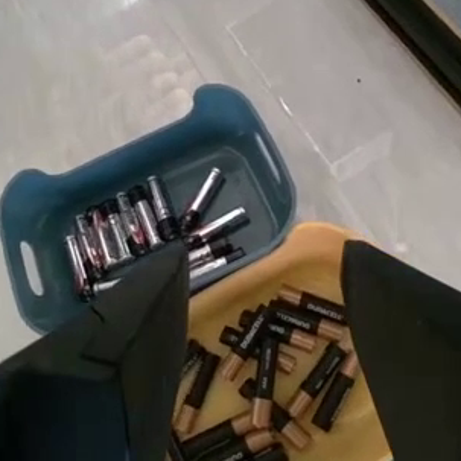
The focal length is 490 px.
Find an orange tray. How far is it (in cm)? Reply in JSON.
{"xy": [302, 265], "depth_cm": 28.0}
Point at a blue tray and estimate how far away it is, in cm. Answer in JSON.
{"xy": [219, 139], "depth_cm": 32.0}
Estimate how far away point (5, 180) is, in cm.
35.8
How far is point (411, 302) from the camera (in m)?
0.074
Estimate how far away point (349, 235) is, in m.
0.236
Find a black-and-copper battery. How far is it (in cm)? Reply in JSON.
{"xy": [213, 181], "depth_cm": 31.4}
